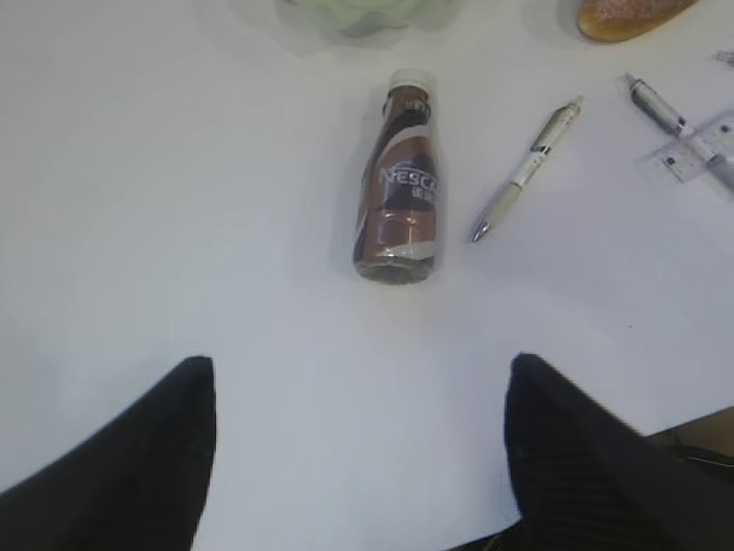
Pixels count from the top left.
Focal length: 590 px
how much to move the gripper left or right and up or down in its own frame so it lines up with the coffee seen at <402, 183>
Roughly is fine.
You'd move 0.03 meters right and 0.04 meters down.
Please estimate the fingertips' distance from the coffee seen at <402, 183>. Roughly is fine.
That's about 0.30 meters.
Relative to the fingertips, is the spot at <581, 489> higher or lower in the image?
In the image, the spot at <581, 489> appears lower than the fingertips.
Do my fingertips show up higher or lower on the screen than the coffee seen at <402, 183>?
In the 2D image, the fingertips appear lower than the coffee seen at <402, 183>.
